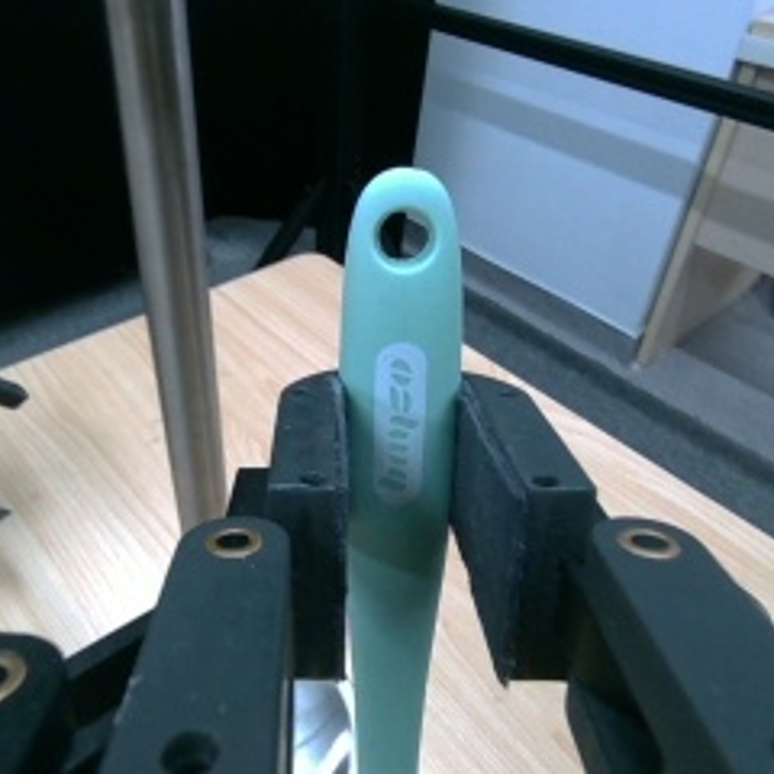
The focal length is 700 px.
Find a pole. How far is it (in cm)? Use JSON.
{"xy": [162, 243], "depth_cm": 17.5}
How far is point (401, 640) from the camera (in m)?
0.126
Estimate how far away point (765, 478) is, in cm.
139.7
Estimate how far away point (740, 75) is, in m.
1.258
